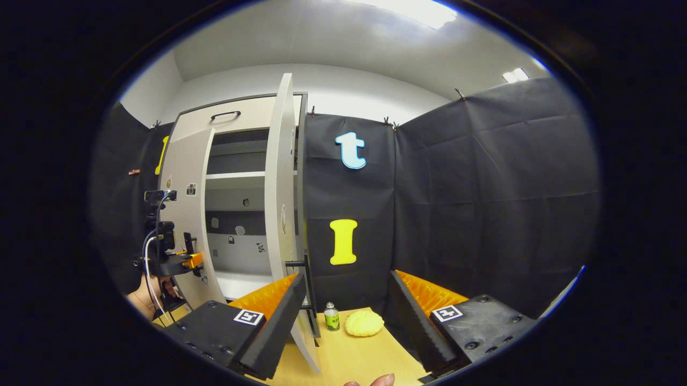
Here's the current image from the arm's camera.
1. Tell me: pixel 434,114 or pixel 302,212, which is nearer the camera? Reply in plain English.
Comparing pixel 434,114 and pixel 302,212, the smaller distance from the camera belongs to pixel 302,212.
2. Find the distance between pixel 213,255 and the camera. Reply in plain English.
Relative to the camera, pixel 213,255 sits at a depth of 599 millimeters.
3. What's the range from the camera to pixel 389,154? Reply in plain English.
The distance between the lens and pixel 389,154 is 1162 millimeters.
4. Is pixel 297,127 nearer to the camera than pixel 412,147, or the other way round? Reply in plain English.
In the comparison between pixel 412,147 and pixel 297,127, the closer to the camera is pixel 297,127.
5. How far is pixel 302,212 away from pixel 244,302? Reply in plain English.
The real-world distance between pixel 302,212 and pixel 244,302 is approximately 338 millimeters.
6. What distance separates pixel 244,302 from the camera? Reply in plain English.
The distance from the camera to pixel 244,302 is 80 millimeters.
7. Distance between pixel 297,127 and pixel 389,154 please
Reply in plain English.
Pixel 297,127 and pixel 389,154 are 854 millimeters apart.
